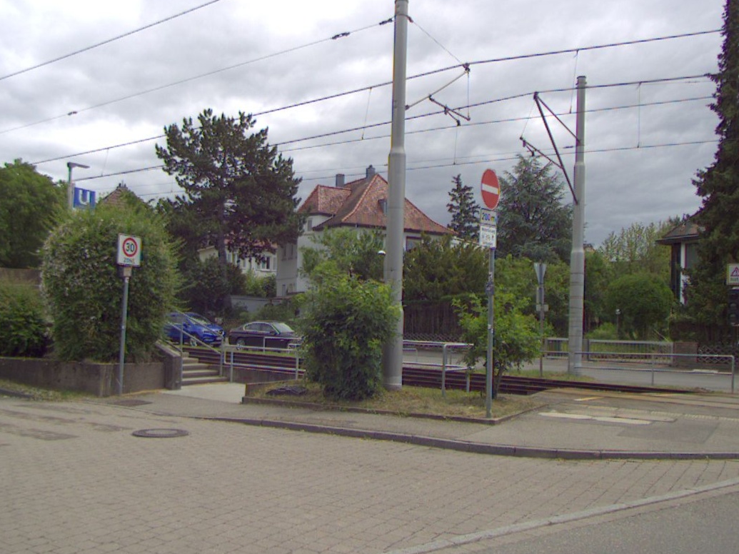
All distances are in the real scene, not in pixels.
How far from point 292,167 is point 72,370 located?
39.8 meters

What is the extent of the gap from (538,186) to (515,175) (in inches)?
79.4

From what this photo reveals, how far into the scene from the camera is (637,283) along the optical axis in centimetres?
3956

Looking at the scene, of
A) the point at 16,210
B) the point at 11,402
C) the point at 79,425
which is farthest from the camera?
the point at 16,210

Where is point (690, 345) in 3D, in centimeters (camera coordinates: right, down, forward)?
(1348, 281, 3125)

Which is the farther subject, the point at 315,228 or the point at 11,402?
the point at 315,228

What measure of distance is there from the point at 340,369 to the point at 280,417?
2.09 meters

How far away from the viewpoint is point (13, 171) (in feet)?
232

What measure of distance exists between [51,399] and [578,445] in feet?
29.7

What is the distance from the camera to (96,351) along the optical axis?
14.3 meters

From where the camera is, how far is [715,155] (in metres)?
31.5

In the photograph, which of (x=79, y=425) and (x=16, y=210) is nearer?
(x=79, y=425)

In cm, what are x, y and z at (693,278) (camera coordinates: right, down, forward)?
(1362, 12, 3141)

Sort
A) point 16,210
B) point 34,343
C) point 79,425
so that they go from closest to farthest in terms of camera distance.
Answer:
point 79,425
point 34,343
point 16,210

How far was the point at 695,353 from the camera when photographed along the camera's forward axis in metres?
31.1

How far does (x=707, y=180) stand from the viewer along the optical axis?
31316 millimetres

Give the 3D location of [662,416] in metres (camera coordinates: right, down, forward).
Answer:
(4.33, 2.02, 10.95)

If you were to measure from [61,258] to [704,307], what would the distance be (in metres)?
26.5

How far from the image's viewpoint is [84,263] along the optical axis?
13.9 meters

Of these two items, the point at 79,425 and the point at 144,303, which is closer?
the point at 79,425

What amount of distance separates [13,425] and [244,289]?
1874 inches

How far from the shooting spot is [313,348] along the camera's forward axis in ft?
42.0

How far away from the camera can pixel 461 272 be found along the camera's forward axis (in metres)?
38.8
